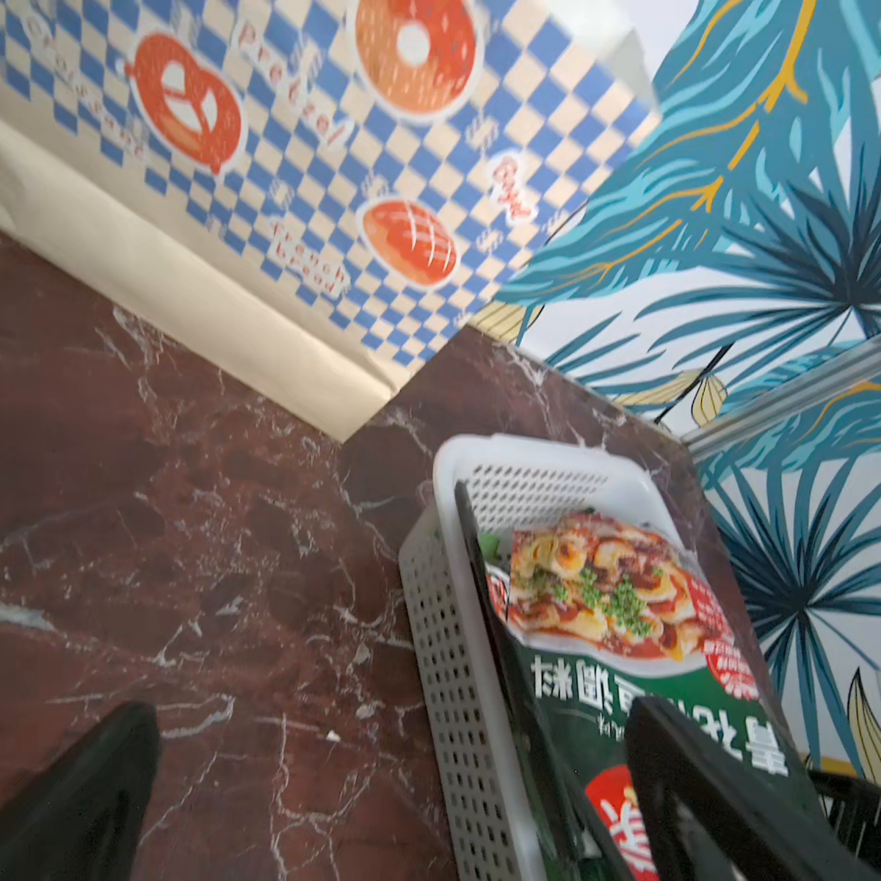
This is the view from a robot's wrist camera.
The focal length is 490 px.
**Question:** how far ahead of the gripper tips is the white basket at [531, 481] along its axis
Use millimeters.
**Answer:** 243 millimeters

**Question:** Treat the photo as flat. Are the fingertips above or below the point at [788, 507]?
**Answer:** Below

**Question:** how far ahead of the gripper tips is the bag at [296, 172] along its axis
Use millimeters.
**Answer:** 197 millimeters

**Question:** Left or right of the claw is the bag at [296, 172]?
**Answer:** Left

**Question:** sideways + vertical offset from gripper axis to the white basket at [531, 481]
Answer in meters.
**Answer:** 0.102 meters right; 0.099 meters down

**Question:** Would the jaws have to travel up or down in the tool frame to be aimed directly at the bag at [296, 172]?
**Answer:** Up

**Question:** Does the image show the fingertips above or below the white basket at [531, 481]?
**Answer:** Below

